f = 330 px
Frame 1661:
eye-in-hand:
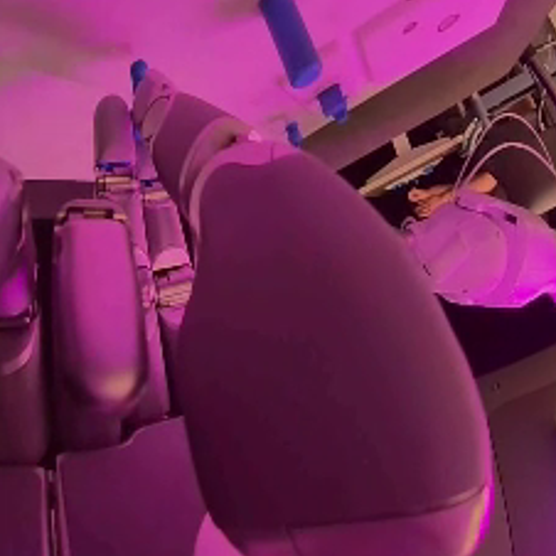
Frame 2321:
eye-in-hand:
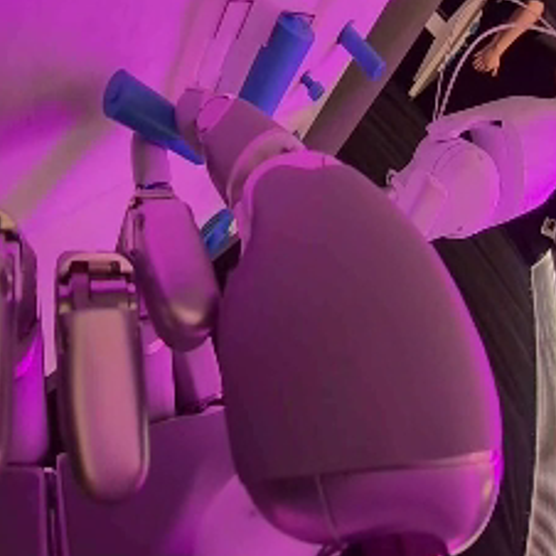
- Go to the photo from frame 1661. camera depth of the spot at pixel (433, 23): 0.233 m
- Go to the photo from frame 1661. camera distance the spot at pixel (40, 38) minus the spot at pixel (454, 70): -0.314 m
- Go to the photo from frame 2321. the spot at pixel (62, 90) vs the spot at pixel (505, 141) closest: the spot at pixel (62, 90)
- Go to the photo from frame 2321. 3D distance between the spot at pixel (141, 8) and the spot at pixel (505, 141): 0.375 m
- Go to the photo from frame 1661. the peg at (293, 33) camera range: 0.129 m
